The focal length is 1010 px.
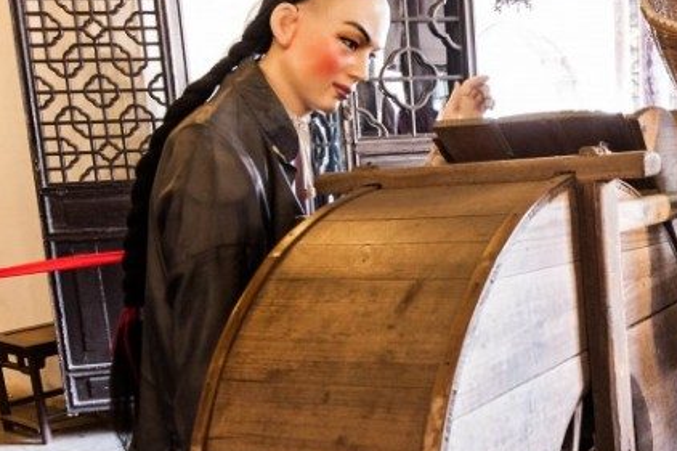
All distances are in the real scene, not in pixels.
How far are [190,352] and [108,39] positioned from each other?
17.1 feet

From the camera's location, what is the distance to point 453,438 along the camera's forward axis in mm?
1309

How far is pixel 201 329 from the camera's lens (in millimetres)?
1936

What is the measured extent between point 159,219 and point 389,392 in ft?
2.65

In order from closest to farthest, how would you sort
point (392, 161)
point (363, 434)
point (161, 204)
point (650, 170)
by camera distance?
1. point (363, 434)
2. point (650, 170)
3. point (161, 204)
4. point (392, 161)

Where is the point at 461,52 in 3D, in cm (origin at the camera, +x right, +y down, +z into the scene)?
(62, -85, 512)

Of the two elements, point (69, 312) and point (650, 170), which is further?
point (69, 312)

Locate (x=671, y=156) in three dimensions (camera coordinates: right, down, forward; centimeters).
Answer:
(69, -14, 205)

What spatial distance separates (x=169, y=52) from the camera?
645cm

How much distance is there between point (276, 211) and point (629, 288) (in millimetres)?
716

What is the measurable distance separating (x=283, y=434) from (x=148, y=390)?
0.68 m

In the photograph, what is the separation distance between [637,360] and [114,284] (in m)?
4.99

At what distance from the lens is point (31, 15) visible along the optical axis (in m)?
6.75

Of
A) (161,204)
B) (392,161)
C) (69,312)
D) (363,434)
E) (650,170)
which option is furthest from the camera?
(69,312)

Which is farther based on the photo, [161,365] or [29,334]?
[29,334]

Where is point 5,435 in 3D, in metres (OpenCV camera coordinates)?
(-2.10, 1.35, 6.65)

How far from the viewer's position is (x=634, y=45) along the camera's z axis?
1160 centimetres

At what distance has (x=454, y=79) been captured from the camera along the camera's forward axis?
516cm

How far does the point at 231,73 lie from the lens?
2219mm

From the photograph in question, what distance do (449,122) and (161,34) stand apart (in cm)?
471

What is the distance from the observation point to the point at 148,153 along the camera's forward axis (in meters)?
2.20

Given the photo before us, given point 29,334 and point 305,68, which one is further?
point 29,334

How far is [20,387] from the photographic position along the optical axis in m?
7.53
